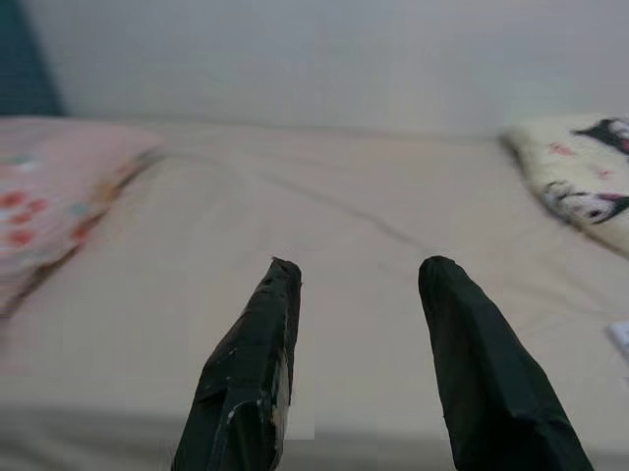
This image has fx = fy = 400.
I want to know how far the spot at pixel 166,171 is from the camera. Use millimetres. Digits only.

960

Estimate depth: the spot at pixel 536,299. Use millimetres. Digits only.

659

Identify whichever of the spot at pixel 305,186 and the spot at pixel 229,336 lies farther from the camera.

spot at pixel 305,186

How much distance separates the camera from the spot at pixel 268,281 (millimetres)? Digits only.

92

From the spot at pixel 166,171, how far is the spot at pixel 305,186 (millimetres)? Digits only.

340

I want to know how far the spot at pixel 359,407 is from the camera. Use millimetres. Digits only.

507

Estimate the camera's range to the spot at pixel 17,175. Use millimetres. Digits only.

693

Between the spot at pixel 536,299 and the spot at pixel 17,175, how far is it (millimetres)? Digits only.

913

